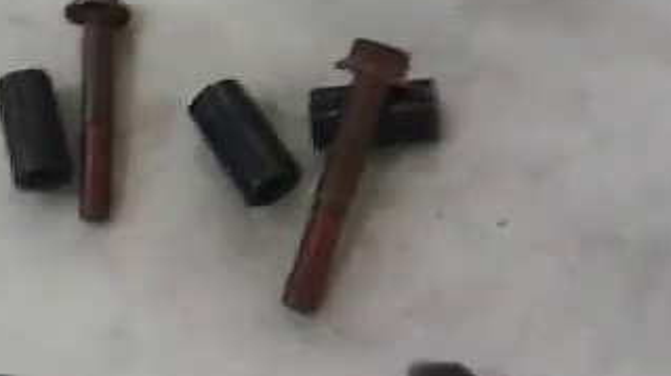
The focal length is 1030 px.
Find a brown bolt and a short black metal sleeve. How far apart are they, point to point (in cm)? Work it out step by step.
Brown bolt: pixel (375, 64), depth: about 26.4 cm
Short black metal sleeve: pixel (255, 158), depth: about 27.6 cm
Difference across the image: about 3.9 cm
Depth difference = 27.6 - 26.4 = 1.2 cm
Total distance = sqrt(difference across the image^2 + depth difference^2) = sqrt(3.9^2 + 1.2^2) = 4.1 cm
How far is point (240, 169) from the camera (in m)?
0.278
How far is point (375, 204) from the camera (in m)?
0.279
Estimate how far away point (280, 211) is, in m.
0.284
